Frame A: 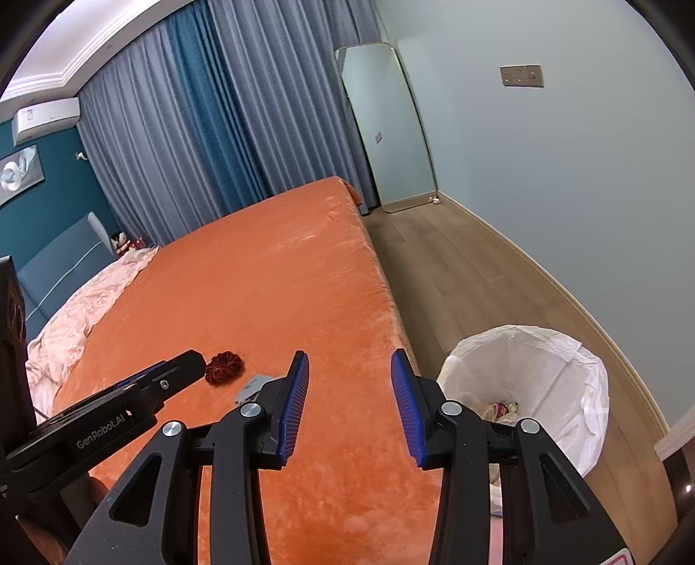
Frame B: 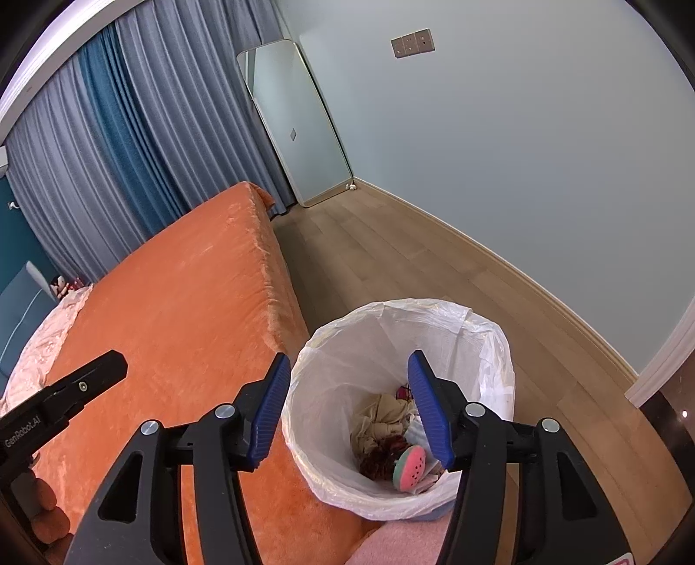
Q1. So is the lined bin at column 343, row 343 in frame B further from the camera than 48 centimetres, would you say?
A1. No.

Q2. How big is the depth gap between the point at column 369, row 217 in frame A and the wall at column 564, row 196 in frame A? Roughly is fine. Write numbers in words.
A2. One hundred forty-four centimetres.

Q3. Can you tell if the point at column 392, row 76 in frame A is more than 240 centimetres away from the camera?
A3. No.

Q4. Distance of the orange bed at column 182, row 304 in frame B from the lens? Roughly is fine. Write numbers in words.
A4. Fifty-nine centimetres.

